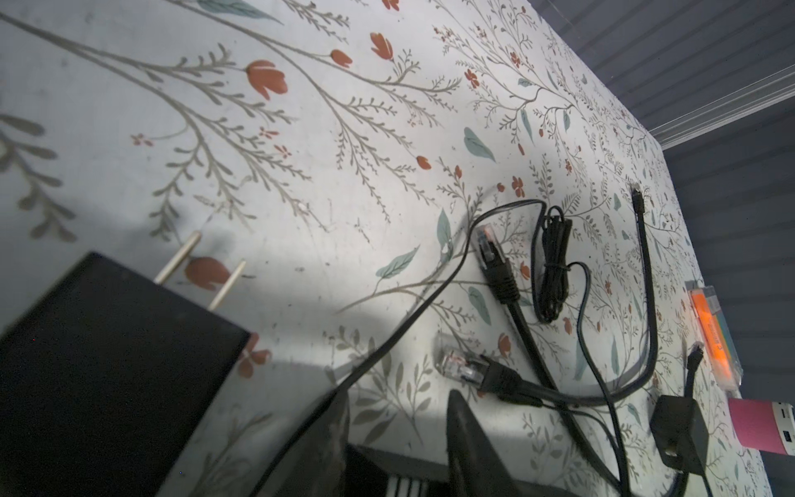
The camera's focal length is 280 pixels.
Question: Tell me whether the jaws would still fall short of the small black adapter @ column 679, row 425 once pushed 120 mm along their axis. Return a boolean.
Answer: False

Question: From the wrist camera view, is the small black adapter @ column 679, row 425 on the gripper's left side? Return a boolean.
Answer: False

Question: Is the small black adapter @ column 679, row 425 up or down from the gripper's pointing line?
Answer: Down

